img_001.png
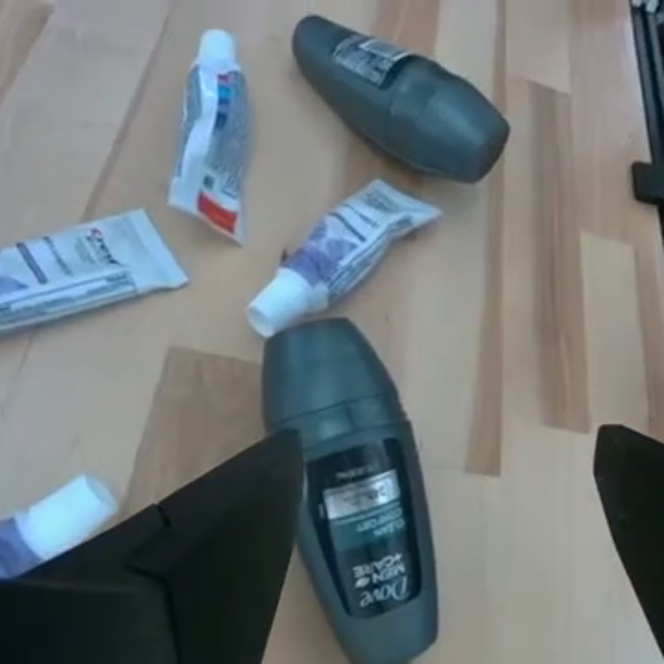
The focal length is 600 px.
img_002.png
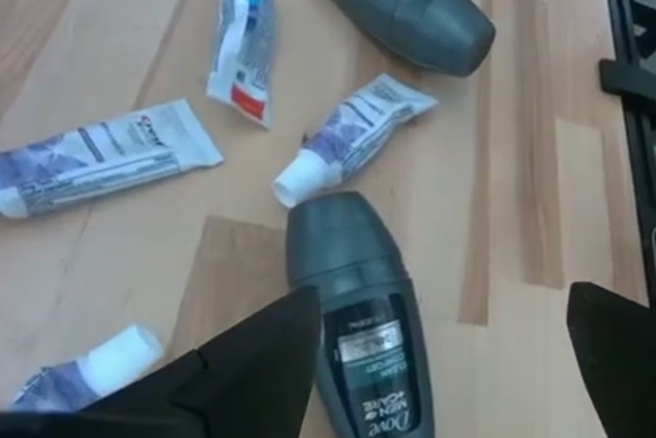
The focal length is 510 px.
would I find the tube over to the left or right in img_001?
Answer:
left
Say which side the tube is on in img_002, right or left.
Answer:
left
